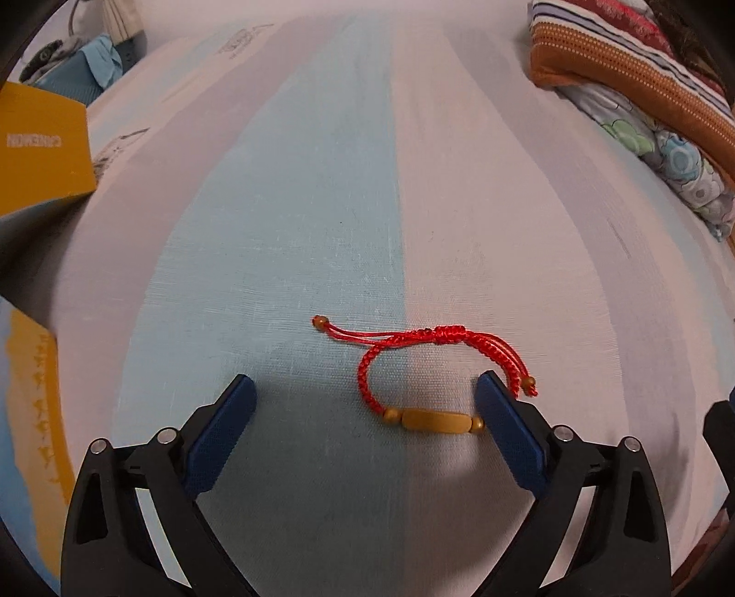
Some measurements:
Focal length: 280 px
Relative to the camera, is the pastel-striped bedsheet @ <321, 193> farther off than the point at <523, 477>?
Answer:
yes
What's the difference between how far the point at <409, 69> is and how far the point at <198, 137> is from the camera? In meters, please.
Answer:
0.117 meters
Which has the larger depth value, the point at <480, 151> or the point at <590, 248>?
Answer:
the point at <480, 151>
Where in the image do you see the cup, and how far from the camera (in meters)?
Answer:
no cup visible
